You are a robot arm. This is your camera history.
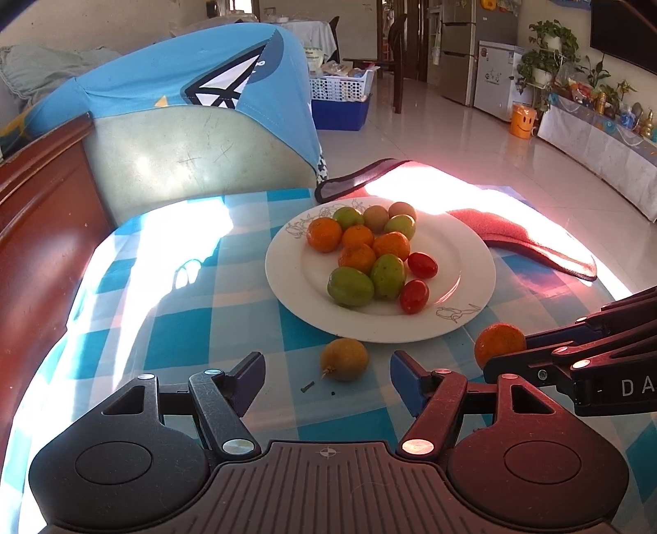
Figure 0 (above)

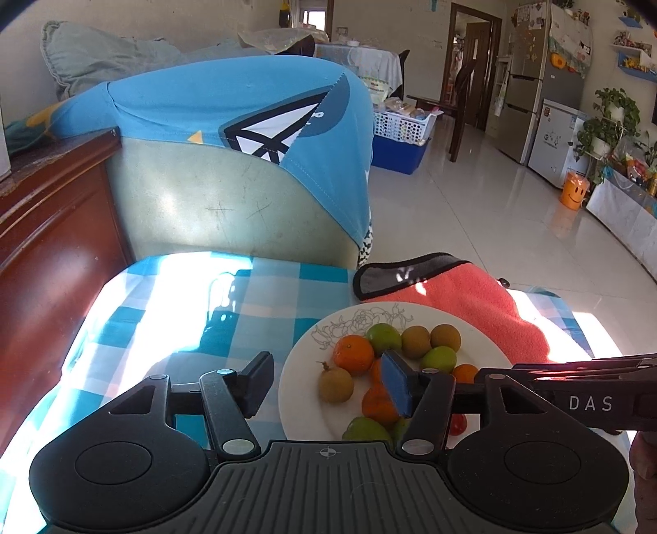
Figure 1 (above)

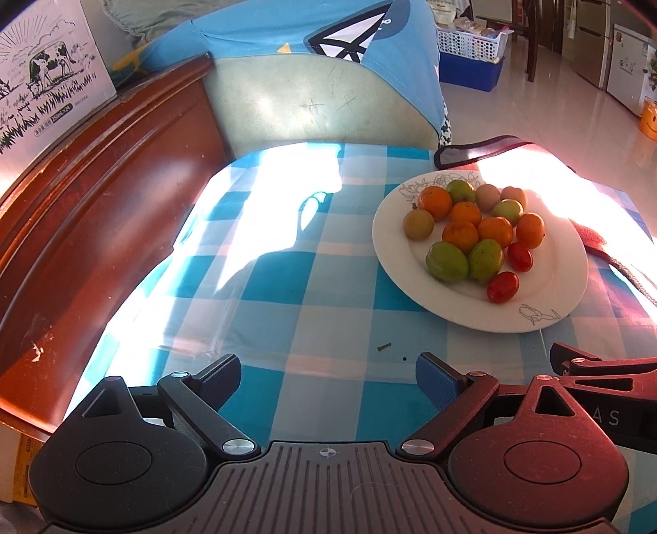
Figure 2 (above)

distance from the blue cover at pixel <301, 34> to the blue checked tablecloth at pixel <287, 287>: 301 mm.
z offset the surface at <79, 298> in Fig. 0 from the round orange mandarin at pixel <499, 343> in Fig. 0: 116 mm.
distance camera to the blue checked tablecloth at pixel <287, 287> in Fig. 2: 257 mm.
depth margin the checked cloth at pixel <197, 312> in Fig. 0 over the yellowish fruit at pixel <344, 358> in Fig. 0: 60 mm.
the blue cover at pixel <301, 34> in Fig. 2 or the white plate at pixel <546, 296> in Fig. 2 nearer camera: The white plate.
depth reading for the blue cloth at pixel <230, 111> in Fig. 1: 258 mm.
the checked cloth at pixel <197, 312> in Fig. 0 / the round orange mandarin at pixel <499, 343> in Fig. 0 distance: 225 mm.
